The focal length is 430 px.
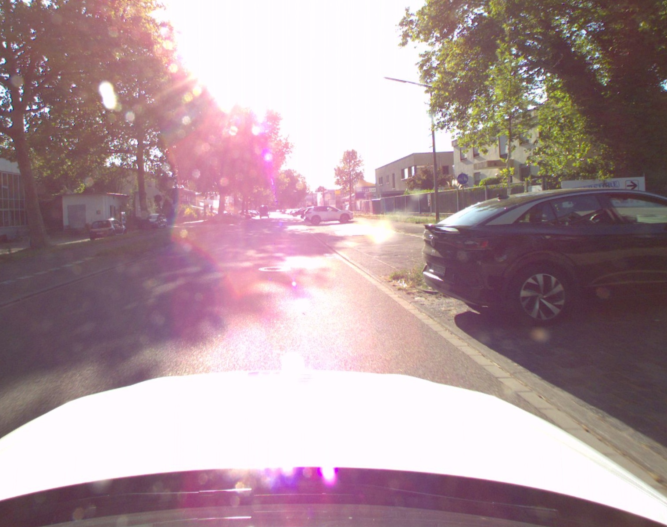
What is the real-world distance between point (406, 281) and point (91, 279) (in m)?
8.02

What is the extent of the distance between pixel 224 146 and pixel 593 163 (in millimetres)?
38674

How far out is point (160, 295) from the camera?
25.8 feet

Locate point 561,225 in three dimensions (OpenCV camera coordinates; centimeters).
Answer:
(276, -50, 568)

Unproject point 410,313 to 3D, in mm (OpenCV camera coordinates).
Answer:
(1059, 699, 6560)

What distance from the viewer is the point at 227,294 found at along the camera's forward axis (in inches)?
310

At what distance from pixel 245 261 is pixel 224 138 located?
131 feet

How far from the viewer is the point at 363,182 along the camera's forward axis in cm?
8015

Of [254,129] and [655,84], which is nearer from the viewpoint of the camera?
[655,84]

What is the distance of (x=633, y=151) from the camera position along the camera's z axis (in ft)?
70.6

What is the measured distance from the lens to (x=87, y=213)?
3757 cm

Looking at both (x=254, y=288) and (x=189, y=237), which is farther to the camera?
(x=189, y=237)

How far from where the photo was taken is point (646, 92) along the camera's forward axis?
67.6ft

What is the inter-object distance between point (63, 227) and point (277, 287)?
38.0m

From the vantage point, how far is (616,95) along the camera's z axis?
22.8 metres

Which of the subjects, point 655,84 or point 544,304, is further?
point 655,84

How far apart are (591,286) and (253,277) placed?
6.37 metres

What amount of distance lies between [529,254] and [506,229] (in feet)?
1.27

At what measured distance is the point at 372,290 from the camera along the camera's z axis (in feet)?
27.5

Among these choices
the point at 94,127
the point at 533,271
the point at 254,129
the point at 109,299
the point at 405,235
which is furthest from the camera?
the point at 254,129

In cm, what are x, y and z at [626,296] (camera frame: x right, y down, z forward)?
(356, 35, 593)

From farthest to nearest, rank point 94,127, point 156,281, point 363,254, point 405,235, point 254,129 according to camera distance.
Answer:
point 254,129 > point 94,127 > point 405,235 > point 363,254 > point 156,281

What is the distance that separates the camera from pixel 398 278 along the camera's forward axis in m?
9.33
